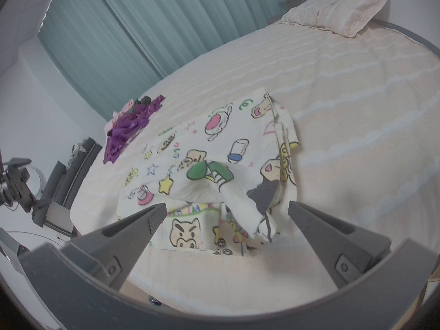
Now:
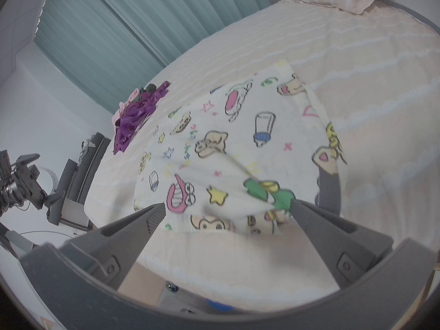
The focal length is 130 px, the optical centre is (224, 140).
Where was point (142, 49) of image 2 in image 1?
[141, 59]
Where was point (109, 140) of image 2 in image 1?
[100, 146]
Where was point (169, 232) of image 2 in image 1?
[151, 248]
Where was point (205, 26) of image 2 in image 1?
[204, 41]
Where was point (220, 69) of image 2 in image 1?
[213, 90]
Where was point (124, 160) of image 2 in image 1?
[112, 172]
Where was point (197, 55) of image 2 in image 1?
[193, 71]
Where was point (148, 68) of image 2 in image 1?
[145, 78]
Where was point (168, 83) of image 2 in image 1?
[162, 97]
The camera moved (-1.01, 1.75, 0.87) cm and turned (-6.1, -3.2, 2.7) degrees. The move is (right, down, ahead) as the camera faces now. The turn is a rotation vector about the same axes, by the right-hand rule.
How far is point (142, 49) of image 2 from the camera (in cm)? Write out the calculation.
Match in image 1: (141, 59)
Lens distortion: too large to triangulate
Depth by eye ≈ 120.8 cm
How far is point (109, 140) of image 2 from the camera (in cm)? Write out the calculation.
Match in image 1: (100, 146)
Lens distortion: too large to triangulate
Depth by eye ≈ 182.4 cm
